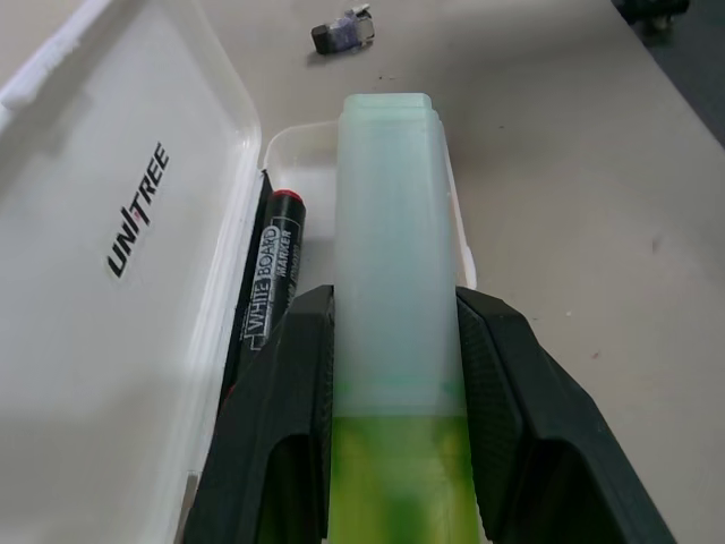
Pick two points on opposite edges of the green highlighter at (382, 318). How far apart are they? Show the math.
True span ≈ 2.4 cm
Edges: (335, 318), (457, 318)
Apparent span = 457 - 335 = 122 px
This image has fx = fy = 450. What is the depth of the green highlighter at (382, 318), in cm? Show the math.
Depth = focal length × true span / apparent span = 450 × 2.4 / 122 = 8.9 cm
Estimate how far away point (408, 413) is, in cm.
8.0
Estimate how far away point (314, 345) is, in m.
0.075
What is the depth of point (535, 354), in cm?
7.0
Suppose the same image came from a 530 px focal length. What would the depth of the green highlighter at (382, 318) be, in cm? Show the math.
Depth = focal length × true span / apparent span = 530 × 2.4 / 122 = 10.4 cm
